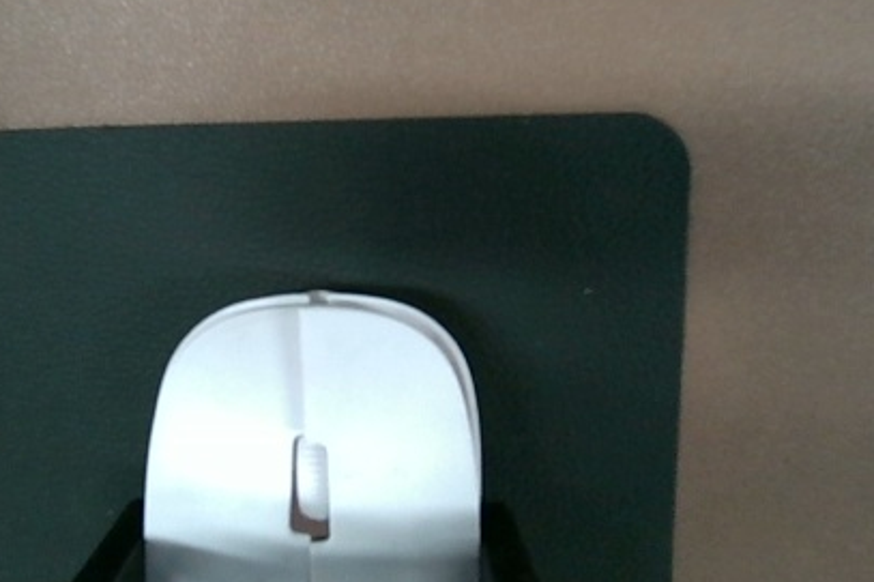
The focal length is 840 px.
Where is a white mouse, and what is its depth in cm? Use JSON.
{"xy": [312, 484], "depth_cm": 13.4}
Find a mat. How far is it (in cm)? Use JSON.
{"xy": [578, 291], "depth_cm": 15.3}
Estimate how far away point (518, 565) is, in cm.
13.4
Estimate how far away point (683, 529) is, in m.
0.161
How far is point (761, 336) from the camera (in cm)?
15.4
